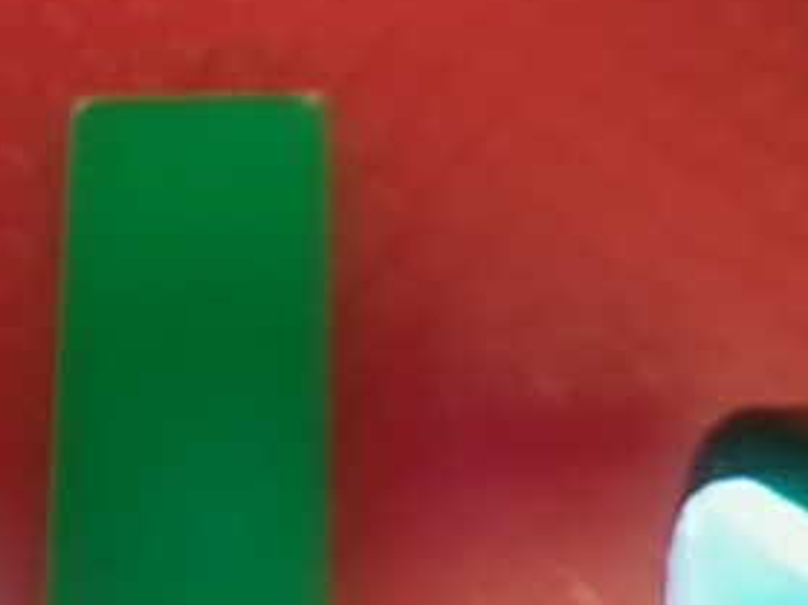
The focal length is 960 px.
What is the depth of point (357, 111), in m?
0.12
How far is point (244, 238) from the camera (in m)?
0.10
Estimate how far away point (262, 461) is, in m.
0.10
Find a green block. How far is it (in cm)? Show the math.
Pixel: (192, 392)
Edge pixels: (59, 380), (328, 388)
Size in pixels = sqrt((328 - 59)**2 + (388 - 380)**2) = 269 px
True size ~ 2.8 cm
Depth = focal length * true size / size in pixels = 960 * 2.8 / 269 = 10.0 cm
